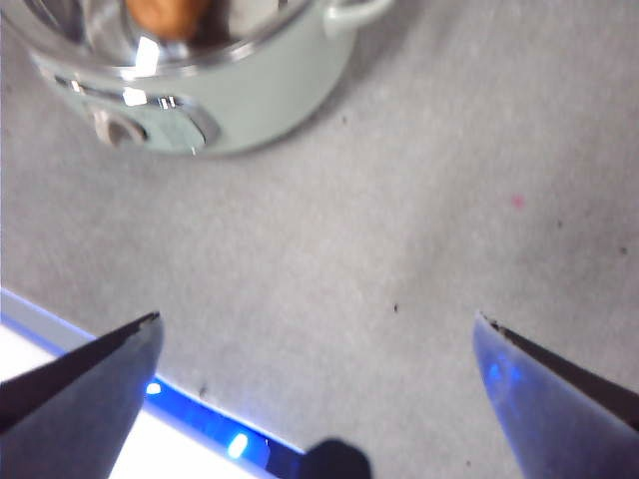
Question: If the gripper moved right, as seen from its wrist camera, would that carry it toward the orange-brown oval potato seen at column 170, row 19?
A: no
B: yes
Answer: A

Question: Does a rightward nudge carry the lid seen at column 127, row 39 away from the centre or toward the centre of the image?
A: toward the centre
B: away from the centre
Answer: A

Question: Would shifting the gripper to the right, as the camera sees it, shrink its sideways misalignment with the orange-brown oval potato seen at column 170, row 19?
A: no
B: yes
Answer: A

